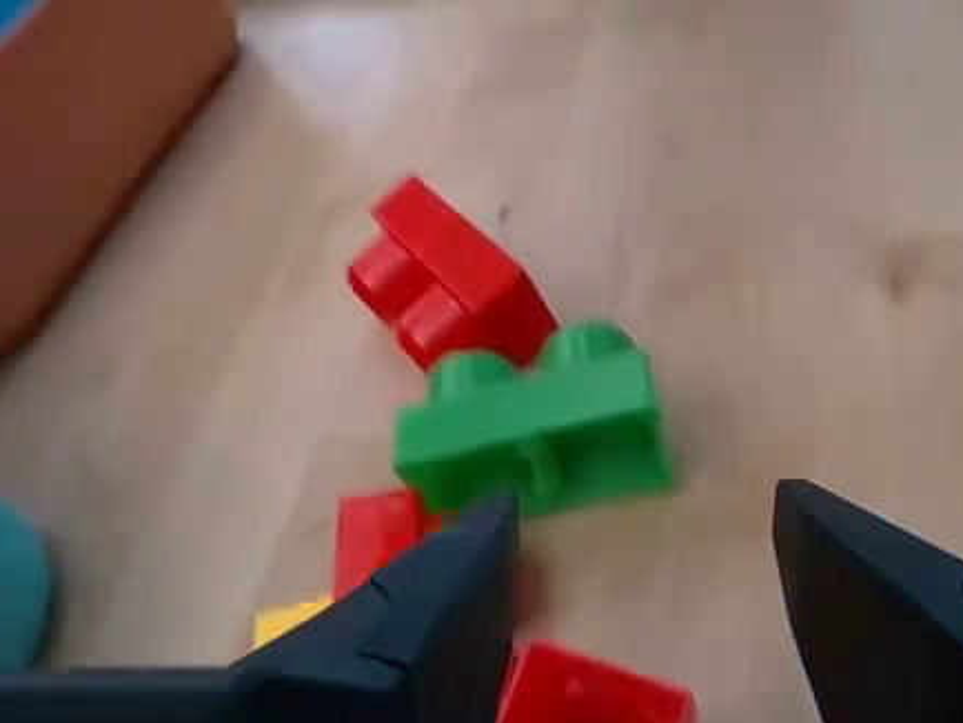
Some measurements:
Width-wise, the red block near x=440, y=284 comes in at 4 centimetres.
In the depth comparison of the green block near x=549, y=431 and the red block near x=440, y=284, the closer one is the green block.
